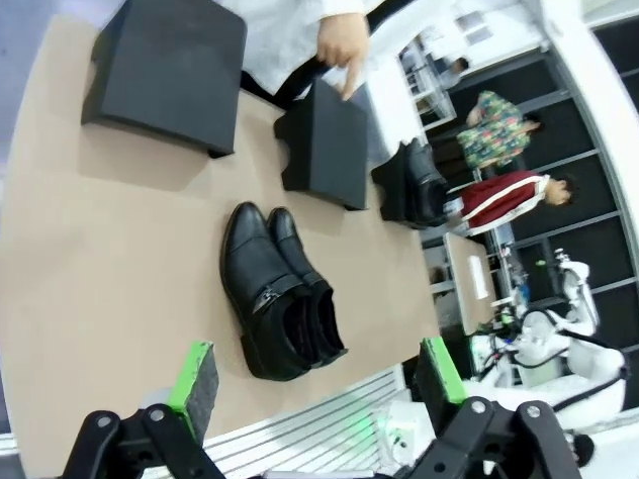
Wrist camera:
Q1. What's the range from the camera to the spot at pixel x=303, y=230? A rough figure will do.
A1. 71 cm.

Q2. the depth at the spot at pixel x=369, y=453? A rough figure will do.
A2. It's 90 cm away.

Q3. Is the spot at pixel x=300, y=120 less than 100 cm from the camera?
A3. Yes.

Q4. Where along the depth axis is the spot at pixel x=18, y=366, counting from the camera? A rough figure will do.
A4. Looks like 26 cm.

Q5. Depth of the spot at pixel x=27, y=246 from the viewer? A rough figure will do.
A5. About 30 cm.

